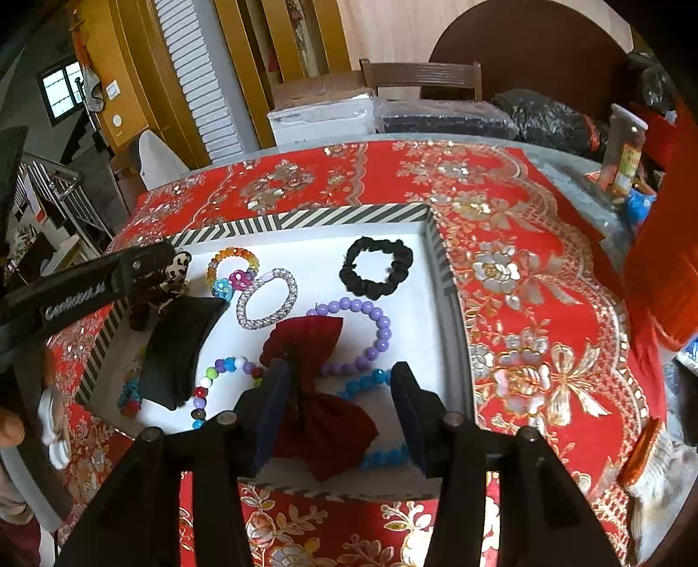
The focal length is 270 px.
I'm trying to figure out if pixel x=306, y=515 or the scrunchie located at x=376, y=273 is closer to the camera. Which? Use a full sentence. In this photo, of pixel x=306, y=515 and the scrunchie located at x=376, y=273, the one closer to the camera is pixel x=306, y=515.
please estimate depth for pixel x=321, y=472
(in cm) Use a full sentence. The depth of pixel x=321, y=472 is 12.5 cm.
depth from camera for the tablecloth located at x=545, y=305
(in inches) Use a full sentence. The estimated depth of the tablecloth located at x=545, y=305 from the camera is 7.0 in.
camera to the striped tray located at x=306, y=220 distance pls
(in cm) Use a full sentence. From the viewpoint of this photo, the striped tray located at x=306, y=220 is 25.2 cm away.
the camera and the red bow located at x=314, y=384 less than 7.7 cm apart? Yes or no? No.
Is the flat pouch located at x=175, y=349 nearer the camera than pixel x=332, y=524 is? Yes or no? No.
